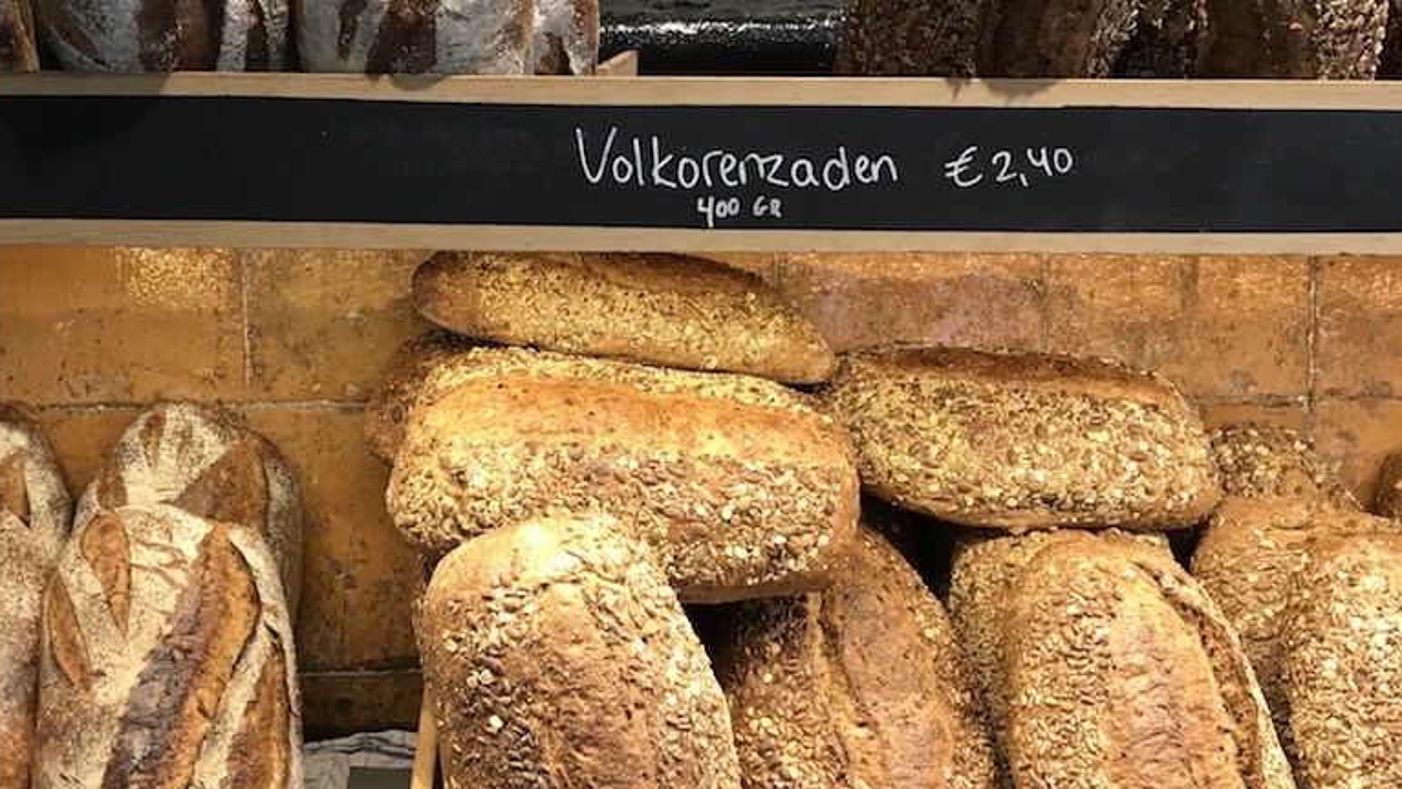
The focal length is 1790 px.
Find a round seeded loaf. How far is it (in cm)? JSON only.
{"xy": [1022, 438], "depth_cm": 108.5}
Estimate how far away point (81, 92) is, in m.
0.880
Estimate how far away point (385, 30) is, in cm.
88.8
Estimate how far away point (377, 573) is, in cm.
131.0
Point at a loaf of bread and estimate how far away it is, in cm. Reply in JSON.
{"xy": [636, 475], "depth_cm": 99.1}
